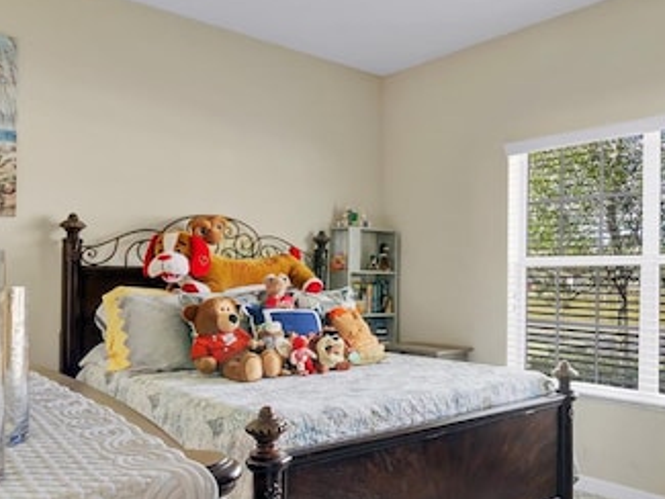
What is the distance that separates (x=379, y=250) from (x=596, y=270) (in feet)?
5.49

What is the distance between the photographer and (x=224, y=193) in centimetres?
411

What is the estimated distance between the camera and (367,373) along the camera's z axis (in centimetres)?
294

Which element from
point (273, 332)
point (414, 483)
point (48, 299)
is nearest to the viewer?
point (414, 483)

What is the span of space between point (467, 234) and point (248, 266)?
1419mm

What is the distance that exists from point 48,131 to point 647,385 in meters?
3.35

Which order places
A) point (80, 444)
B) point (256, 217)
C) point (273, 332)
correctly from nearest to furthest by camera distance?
point (80, 444)
point (273, 332)
point (256, 217)

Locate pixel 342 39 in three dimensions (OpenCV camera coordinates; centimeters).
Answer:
(9, -132, 422)

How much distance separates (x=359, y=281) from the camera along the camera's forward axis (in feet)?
14.8

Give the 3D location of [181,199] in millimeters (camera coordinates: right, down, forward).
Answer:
(-844, -279, 3952)

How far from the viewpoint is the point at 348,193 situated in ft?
15.4

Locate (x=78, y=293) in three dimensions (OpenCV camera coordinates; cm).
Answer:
(-126, 24, 355)

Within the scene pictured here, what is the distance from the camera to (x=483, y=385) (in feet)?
8.47

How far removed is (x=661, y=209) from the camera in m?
3.16

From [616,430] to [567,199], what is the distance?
4.43 feet

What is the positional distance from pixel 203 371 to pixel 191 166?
60.0 inches

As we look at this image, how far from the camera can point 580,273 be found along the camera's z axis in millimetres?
3536

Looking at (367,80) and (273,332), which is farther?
(367,80)

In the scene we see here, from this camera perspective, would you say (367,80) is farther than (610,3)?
Yes

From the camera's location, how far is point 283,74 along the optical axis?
4.40 meters

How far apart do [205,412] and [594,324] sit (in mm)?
2273

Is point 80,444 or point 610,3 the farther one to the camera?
point 610,3

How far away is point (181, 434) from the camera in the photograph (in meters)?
2.26
